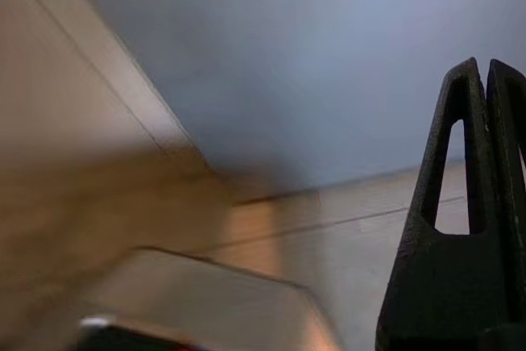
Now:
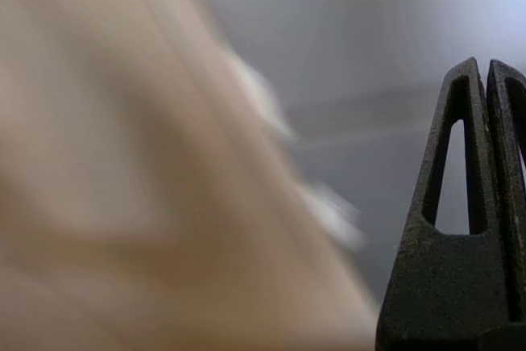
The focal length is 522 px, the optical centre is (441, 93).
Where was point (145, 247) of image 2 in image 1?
out of view
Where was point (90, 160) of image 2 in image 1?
out of view
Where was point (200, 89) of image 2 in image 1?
out of view
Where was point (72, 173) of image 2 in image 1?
out of view
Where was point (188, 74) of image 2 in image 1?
out of view
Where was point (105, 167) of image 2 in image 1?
out of view
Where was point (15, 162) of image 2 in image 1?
out of view
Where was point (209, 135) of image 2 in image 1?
out of view
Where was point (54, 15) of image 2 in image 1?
out of view
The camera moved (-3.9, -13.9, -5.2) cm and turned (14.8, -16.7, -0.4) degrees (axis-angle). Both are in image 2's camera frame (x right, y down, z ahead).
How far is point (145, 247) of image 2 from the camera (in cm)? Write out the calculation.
Match in image 1: out of view, so can't triangulate
Depth by eye ≈ 82.0 cm
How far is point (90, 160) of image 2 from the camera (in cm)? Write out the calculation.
Match in image 1: out of view, so can't triangulate
Depth by eye ≈ 69.1 cm
